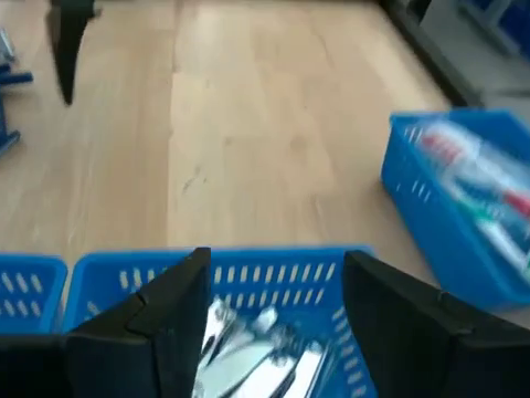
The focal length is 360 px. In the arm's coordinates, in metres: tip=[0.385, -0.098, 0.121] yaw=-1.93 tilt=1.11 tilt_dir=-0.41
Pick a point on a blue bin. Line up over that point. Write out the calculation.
Blue bin: pixel (287, 278)
Where the gripper would land: (240, 373)
Error right in the image ~ 0.024 m
Error up in the image ~ 0.044 m
Image right, in the arm's axes = (cos(yaw), sin(yaw)) = (cos(-1.93), sin(-1.93)) = (-0.352, -0.936)
Image up, in the arm's axes = (-sin(yaw), cos(yaw)) = (0.936, -0.352)
Move = error right * image right + error up * image up = 0.024 * (-0.352, -0.936) + 0.044 * (0.936, -0.352) = (0.033, -0.038) m
New position = tip + move = (0.385, -0.098) + (0.033, -0.038) = (0.418, -0.136) m
Distance to move = sqrt(0.033**2 + (-0.038)**2) = 0.050 m
Lined up before the move (within 0.02 m)? 0.050 >= 0.02, so no
